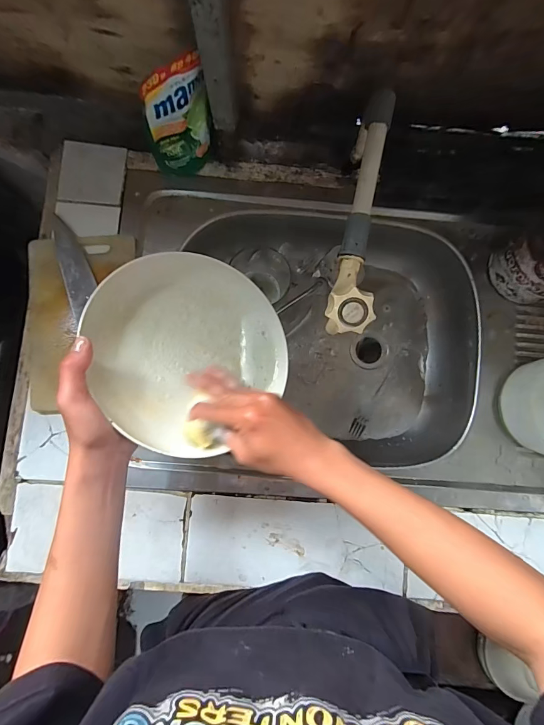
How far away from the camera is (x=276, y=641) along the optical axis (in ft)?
0.95

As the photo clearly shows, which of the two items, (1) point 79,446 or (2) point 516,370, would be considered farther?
(2) point 516,370

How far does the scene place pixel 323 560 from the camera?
0.50 meters

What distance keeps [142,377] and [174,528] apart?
0.792 ft

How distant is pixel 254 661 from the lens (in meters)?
0.27

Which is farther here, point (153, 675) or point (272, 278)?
point (272, 278)

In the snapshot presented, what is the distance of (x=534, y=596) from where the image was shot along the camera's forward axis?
27.8 centimetres

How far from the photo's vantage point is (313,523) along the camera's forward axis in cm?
50.3

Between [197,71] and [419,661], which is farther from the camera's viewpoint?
[197,71]

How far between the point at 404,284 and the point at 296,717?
61.3 cm

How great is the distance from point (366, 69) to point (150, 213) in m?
0.35

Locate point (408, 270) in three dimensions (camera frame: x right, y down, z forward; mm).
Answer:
(250, -168, 670)

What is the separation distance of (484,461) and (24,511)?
0.64 metres

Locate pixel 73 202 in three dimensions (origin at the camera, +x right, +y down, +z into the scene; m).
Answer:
(-0.294, -0.237, 0.543)

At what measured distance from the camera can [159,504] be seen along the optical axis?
1.649 ft

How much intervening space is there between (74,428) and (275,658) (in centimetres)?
24.3

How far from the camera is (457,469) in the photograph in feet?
1.69

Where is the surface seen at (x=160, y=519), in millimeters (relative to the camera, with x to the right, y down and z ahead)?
(-152, 215, 501)

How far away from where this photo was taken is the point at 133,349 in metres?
0.38

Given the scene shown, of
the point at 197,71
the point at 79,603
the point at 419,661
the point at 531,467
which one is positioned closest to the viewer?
the point at 79,603

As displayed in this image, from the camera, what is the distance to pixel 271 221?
2.073 ft

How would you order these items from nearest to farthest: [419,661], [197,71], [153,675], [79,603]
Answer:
[153,675] < [79,603] < [419,661] < [197,71]

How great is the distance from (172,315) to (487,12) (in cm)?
45.3
